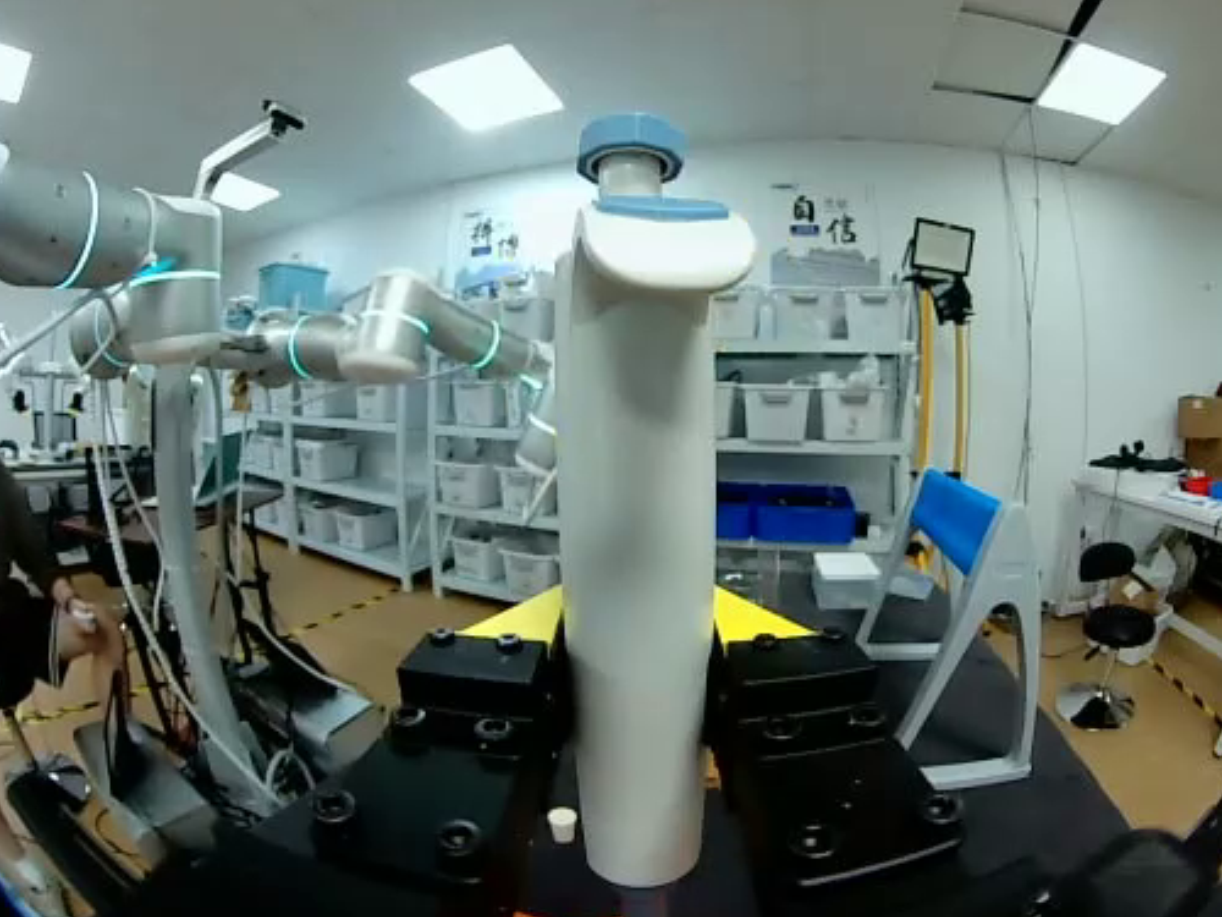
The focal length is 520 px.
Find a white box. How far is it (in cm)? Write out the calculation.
Position in the image: (773, 407)
Opposite edges: (746, 413), (807, 413)
Apparent span = 807 - 746 = 61 px
Real span ≈ 25.1 cm
Depth = focal length × real span / apparent span = 520 × 25.1 / 61 = 214.0 cm
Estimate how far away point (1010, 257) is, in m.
2.27
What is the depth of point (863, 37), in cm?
162.7
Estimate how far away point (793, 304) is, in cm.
212.5
